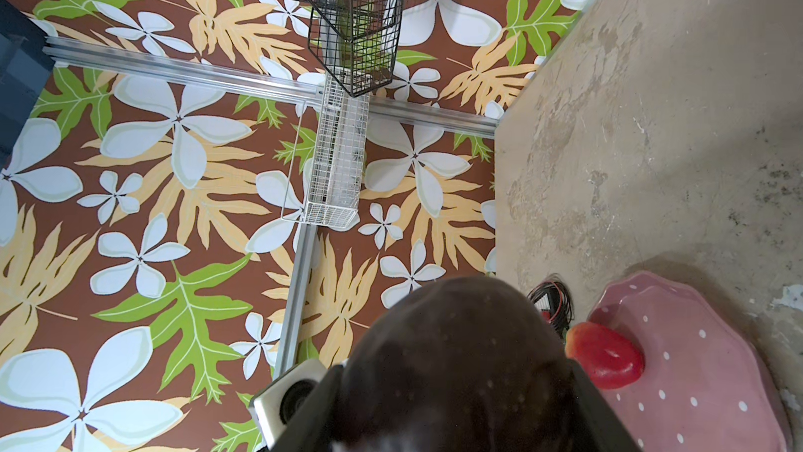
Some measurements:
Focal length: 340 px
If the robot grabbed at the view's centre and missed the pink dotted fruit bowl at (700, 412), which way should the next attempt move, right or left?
right
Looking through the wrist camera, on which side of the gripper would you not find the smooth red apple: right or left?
left
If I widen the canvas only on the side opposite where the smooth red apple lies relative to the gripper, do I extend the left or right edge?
left
